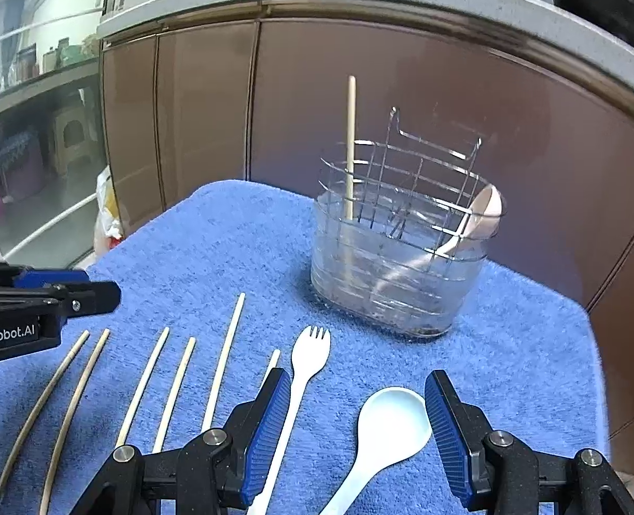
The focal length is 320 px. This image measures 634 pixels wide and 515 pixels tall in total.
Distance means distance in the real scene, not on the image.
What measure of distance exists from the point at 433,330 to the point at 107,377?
280mm

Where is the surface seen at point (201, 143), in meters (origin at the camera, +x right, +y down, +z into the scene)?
(-0.208, -0.205, 0.518)

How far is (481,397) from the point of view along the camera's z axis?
0.22m

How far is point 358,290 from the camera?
0.864 ft

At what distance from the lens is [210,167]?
0.54 m

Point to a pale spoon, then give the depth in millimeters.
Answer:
[482, 213], 193 millimeters

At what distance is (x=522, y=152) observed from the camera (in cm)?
29.1

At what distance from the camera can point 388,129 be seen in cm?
36.1

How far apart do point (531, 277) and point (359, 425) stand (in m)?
0.32

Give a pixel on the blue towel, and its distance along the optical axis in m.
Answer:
(521, 355), 0.253 m

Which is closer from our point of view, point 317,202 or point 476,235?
point 476,235

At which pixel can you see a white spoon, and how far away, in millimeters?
[381, 438], 180 millimeters

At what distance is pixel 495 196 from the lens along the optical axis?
193mm

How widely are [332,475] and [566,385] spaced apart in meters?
0.24

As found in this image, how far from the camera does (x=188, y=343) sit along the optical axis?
0.24 metres

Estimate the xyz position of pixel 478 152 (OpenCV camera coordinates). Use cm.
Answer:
(18.0, -12.6, 31.9)

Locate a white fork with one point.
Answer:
(298, 381)

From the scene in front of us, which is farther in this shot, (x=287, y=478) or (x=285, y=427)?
(x=285, y=427)

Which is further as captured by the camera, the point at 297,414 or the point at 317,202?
the point at 317,202

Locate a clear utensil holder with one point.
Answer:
[399,263]

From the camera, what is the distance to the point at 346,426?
19.8cm

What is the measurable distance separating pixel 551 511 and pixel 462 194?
34.9 centimetres
